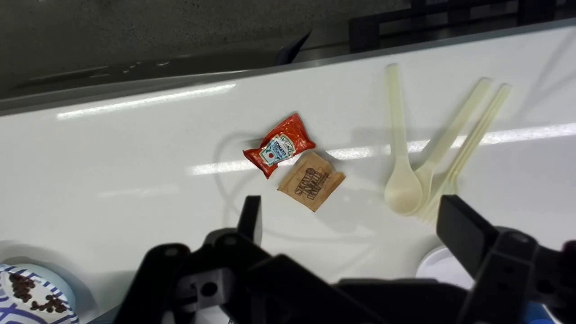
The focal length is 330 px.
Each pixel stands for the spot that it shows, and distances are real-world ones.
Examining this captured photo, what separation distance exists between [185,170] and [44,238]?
228 millimetres

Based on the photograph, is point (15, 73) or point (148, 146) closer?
point (148, 146)

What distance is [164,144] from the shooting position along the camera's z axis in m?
0.343

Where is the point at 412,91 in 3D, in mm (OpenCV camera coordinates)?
(110, -65, 295)

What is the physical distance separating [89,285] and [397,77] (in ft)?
1.546

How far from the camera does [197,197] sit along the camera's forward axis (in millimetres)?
369

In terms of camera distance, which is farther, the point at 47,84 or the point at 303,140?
the point at 47,84

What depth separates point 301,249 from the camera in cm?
38.6

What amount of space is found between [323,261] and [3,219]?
401 mm

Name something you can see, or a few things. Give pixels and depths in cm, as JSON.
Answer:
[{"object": "uppermost spoon", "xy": [399, 148], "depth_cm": 31.9}, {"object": "fork", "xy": [478, 133], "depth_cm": 30.3}, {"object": "worktop", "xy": [112, 157], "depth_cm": 35.6}]

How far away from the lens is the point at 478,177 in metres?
0.323

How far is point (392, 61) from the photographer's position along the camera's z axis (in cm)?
28.6

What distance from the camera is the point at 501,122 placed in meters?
0.298

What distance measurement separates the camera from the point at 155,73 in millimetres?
365

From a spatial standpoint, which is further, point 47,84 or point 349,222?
point 47,84

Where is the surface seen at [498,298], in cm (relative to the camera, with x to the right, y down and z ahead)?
(5.0, 3.2, 7.9)

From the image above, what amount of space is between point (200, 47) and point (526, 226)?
3.533 feet

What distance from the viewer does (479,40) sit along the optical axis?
0.272 m
